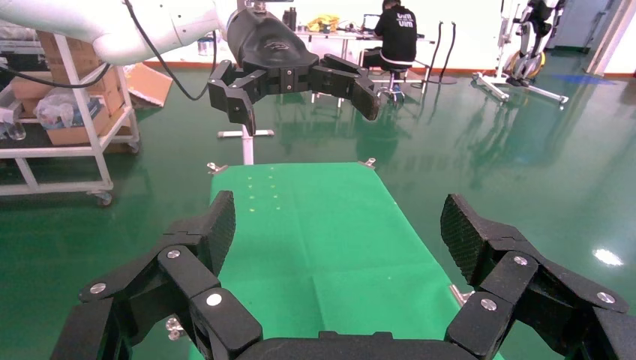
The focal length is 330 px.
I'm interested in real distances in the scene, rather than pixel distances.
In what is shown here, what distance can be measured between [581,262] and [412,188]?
98.9cm

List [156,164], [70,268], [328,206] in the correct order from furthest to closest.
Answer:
[156,164] → [70,268] → [328,206]

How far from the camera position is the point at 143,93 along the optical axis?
295.1 cm

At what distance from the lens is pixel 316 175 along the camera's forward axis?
1162mm

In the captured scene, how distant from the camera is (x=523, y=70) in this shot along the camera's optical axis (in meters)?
3.809

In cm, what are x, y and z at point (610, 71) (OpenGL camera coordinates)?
(412.1, 158.9, -459.6)

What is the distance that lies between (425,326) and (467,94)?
375.4 cm

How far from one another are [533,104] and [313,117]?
2499 millimetres

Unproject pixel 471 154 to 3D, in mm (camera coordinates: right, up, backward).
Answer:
(1224, 239, -2641)

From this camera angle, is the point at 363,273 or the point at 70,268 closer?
the point at 363,273

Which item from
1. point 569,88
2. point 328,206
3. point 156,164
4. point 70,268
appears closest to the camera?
point 328,206

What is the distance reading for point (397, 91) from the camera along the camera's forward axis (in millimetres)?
3548

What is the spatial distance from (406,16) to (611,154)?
2.097m

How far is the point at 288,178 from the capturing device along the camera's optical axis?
114.2 centimetres

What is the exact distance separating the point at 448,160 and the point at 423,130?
21.51 inches

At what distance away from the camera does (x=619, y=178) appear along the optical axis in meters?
2.397

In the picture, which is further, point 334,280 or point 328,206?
point 328,206

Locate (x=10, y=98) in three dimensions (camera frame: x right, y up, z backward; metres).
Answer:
(-1.561, 0.429, -1.638)

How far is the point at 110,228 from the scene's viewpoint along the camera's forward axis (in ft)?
5.405

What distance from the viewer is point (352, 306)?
72.1 cm

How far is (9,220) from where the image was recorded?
1694 millimetres

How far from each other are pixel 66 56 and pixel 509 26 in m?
4.358

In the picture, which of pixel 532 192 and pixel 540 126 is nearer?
pixel 532 192
